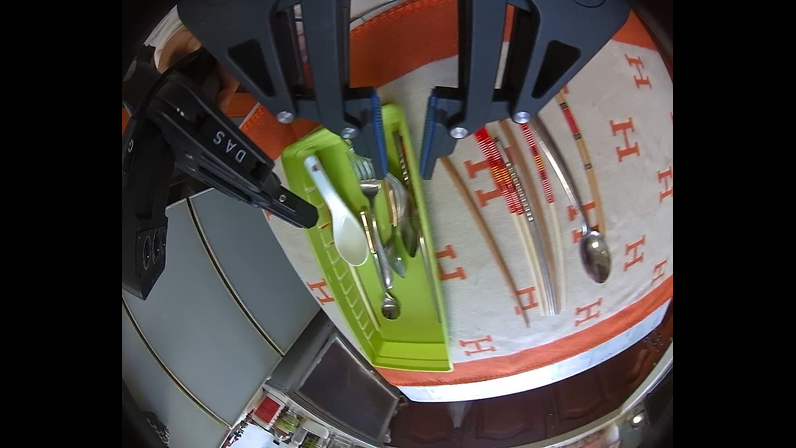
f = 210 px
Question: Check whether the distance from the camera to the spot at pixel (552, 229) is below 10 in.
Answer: Yep.

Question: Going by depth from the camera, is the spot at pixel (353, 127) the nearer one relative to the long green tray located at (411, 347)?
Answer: Yep.

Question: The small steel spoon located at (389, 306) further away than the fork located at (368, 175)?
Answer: Yep.

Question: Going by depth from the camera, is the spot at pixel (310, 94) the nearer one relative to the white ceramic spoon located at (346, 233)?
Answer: Yep.

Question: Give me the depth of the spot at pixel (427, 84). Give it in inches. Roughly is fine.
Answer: By my estimate, the spot at pixel (427, 84) is 6 in from the camera.

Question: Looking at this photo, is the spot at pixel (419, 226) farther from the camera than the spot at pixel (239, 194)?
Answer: Yep.

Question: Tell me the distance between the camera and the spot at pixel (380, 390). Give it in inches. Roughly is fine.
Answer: The distance from the camera to the spot at pixel (380, 390) comes out to 30 in.

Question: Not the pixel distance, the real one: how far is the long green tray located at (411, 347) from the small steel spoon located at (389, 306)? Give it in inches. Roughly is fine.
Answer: The straight-line distance between the long green tray located at (411, 347) and the small steel spoon located at (389, 306) is 3 in.

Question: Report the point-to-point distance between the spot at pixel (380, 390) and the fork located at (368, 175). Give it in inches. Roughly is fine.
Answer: Between the spot at pixel (380, 390) and the fork located at (368, 175), the distance is 39 in.

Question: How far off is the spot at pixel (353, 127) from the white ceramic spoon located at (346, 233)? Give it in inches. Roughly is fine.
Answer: A string stretched from the white ceramic spoon located at (346, 233) to the spot at pixel (353, 127) would measure 6 in.

